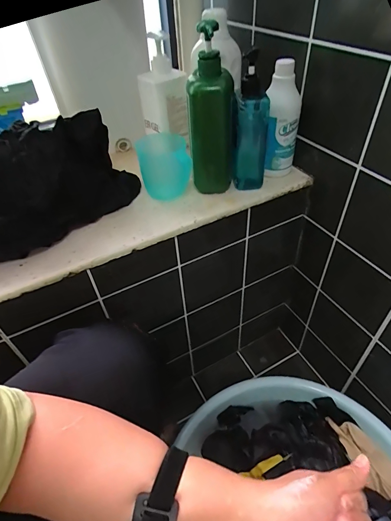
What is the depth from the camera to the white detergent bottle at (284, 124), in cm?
57.0
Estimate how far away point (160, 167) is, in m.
0.56
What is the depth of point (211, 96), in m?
0.51
